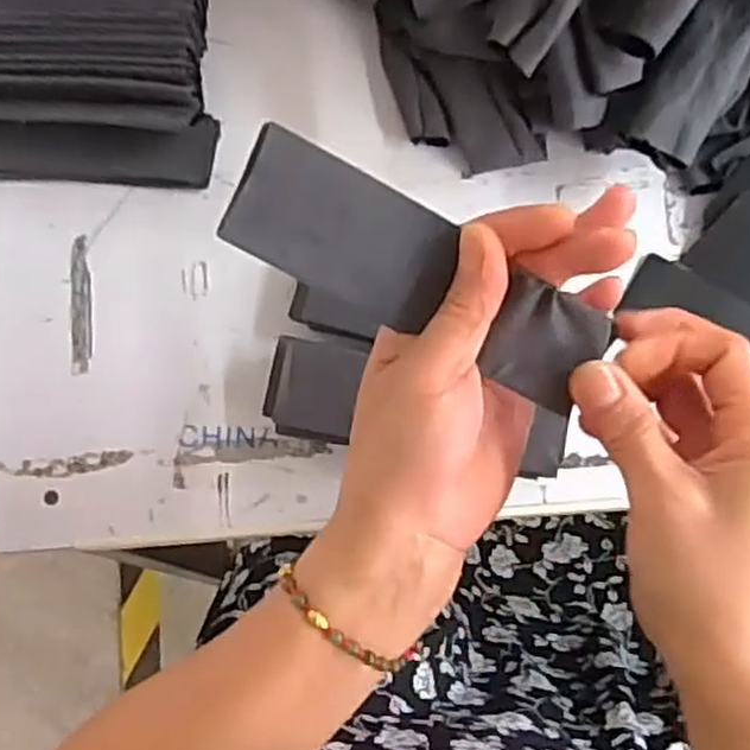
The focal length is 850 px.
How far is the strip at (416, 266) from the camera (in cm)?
31.4
